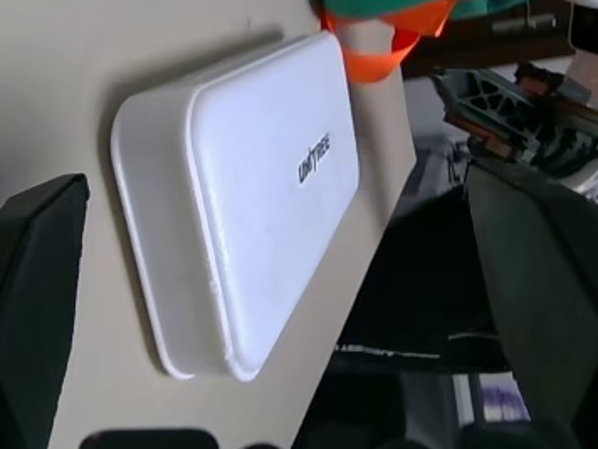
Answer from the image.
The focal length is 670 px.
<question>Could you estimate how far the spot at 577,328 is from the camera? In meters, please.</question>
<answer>0.09 m.</answer>
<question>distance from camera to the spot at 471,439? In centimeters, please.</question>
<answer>7 cm.</answer>
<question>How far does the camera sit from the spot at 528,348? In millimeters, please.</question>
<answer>105 mm.</answer>
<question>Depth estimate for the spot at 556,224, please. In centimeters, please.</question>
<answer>10 cm.</answer>
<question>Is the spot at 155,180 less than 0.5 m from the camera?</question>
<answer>Yes.</answer>
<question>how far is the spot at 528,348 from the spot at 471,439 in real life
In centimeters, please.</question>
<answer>4 cm.</answer>
